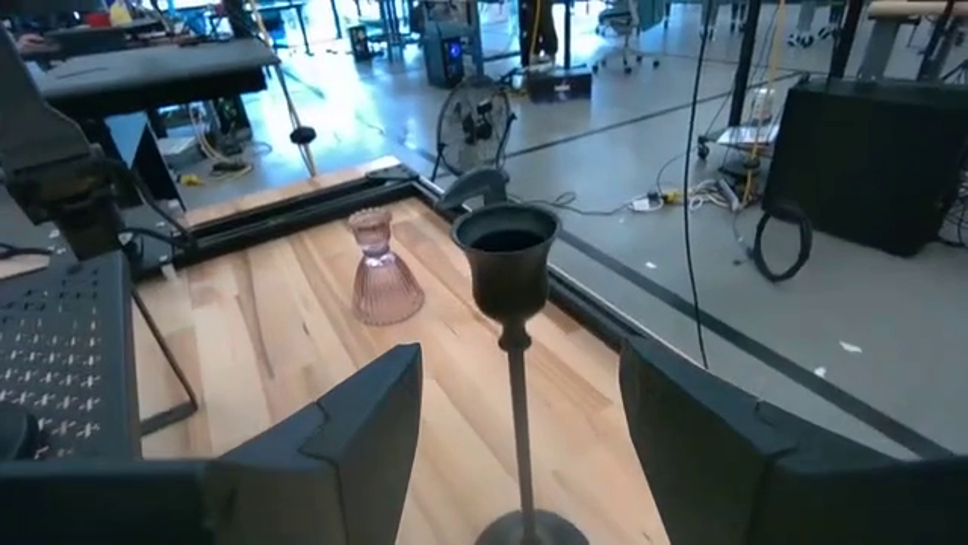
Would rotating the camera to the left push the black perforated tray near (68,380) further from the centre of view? no
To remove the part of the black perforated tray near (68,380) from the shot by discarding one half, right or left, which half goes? left
